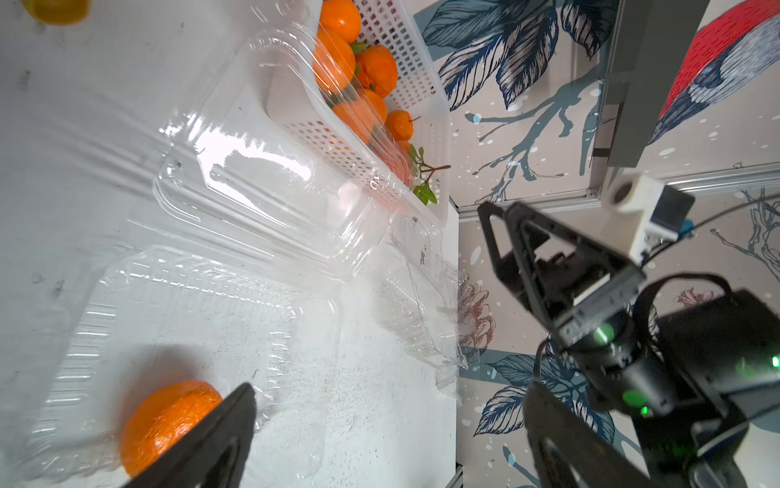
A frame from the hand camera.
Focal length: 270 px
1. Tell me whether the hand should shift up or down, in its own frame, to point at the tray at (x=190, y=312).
down
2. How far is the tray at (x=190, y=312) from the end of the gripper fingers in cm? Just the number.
21.0
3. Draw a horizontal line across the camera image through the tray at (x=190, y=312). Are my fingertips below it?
yes
